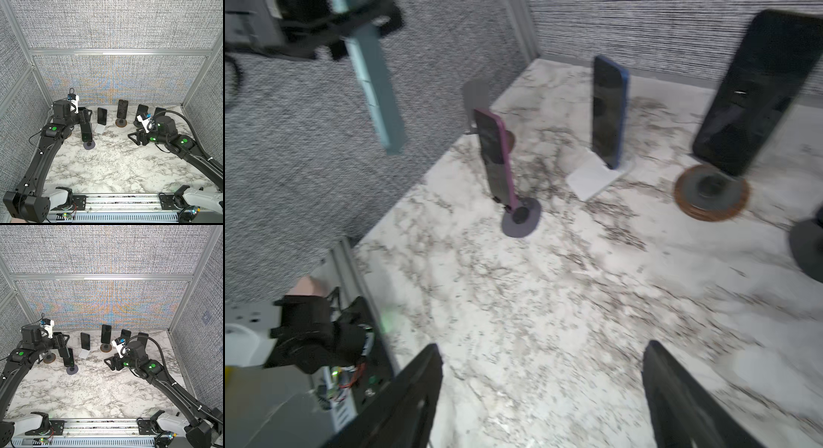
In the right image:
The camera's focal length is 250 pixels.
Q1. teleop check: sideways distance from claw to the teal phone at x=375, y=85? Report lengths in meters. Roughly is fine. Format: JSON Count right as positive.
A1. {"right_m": -0.13}

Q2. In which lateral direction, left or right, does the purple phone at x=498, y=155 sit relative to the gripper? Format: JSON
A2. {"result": "left"}

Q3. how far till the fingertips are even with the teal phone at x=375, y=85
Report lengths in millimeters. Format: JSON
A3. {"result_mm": 172}

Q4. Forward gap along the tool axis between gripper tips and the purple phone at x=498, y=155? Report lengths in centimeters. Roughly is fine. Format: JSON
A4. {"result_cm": 30}

